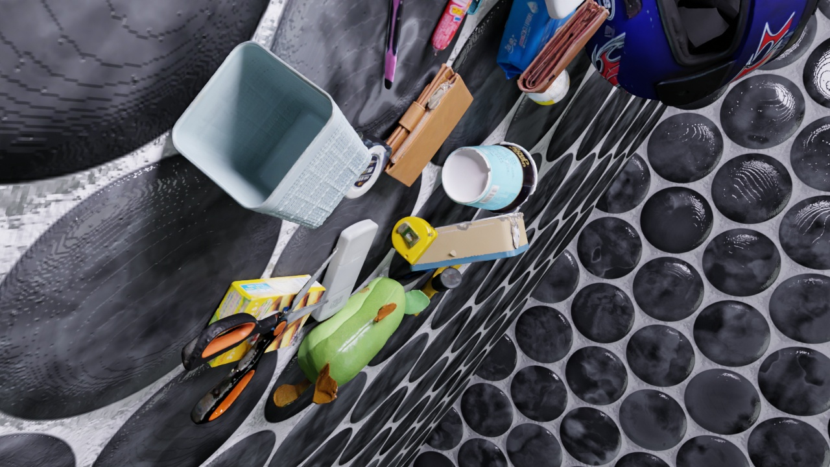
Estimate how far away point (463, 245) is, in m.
0.85
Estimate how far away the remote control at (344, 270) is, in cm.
75.0
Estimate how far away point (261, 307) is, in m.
0.63
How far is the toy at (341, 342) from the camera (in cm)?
82.3
